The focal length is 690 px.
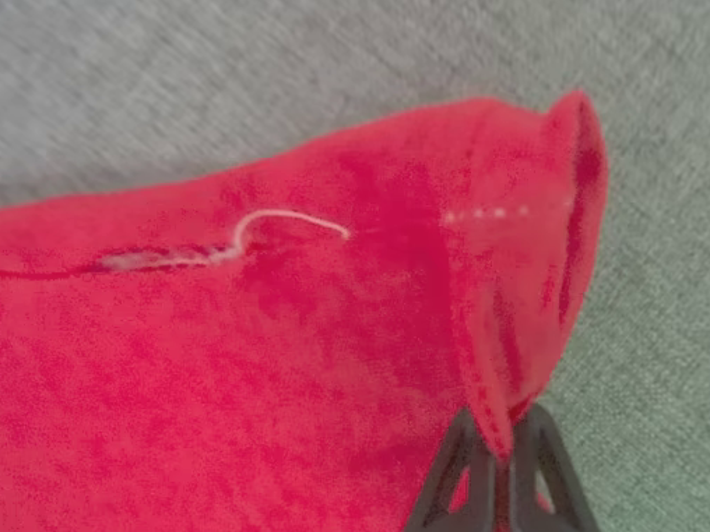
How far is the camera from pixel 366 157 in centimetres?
10.9

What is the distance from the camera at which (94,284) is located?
117 millimetres

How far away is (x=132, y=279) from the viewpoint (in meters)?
0.116

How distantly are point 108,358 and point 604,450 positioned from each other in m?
0.083

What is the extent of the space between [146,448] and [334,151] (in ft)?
0.184

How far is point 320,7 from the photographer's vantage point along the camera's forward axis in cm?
12.0

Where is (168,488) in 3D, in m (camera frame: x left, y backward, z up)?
(0.029, -0.116, -0.036)

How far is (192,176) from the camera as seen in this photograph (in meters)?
0.121

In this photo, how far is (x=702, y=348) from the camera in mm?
112

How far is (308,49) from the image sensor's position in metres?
0.120

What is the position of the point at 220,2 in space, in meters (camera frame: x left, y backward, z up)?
(0.022, -0.121, 0.043)

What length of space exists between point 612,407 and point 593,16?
6.8cm

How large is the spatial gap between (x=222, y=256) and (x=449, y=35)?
0.052 m

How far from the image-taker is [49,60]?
0.407 feet

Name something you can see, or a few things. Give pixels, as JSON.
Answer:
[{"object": "garment", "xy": [520, 219]}]
